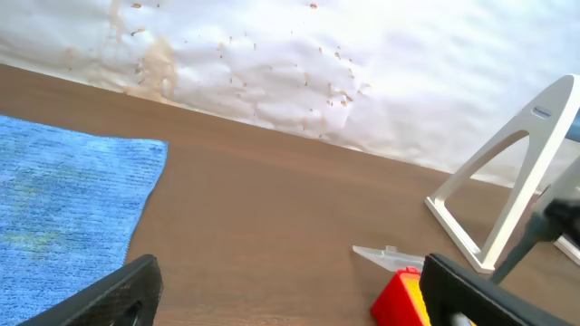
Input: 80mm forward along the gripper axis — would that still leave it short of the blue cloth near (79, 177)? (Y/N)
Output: Y
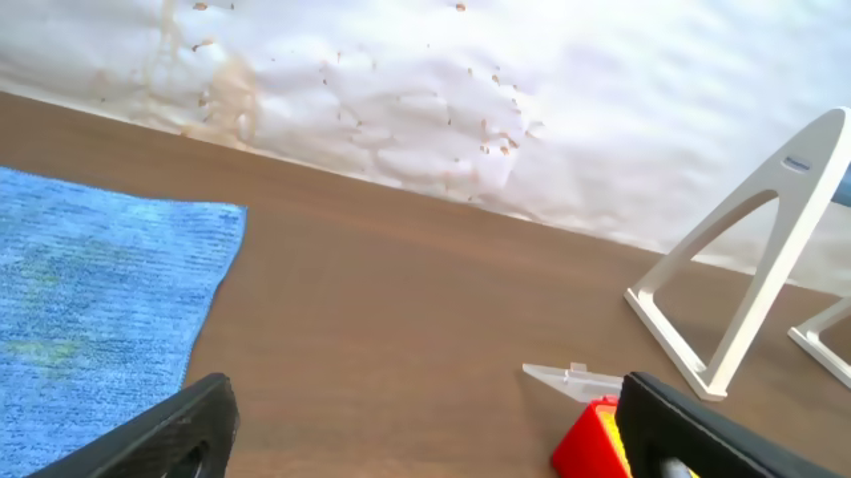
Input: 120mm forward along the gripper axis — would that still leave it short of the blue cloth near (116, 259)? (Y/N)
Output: Y
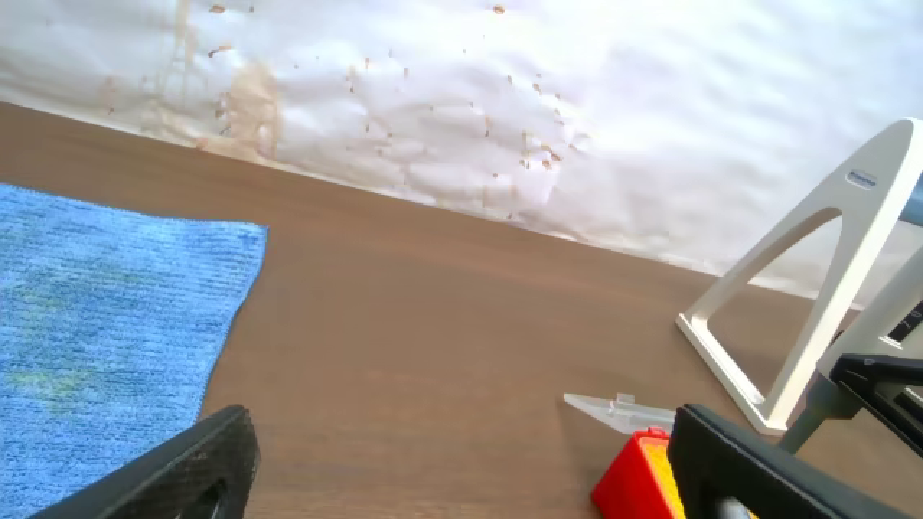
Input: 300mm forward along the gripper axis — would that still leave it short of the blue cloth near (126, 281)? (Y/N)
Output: N
